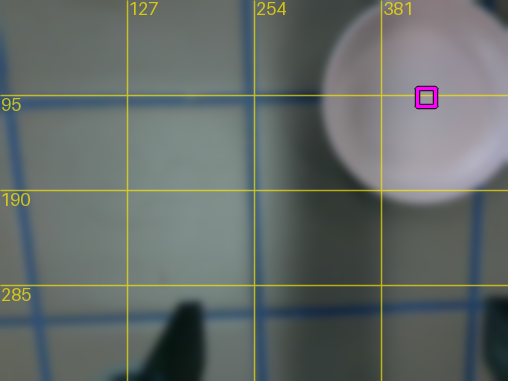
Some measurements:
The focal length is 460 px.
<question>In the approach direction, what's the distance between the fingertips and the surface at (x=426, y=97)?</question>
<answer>0.319 metres.</answer>
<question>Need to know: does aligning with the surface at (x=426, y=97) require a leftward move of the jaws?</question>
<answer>No.</answer>
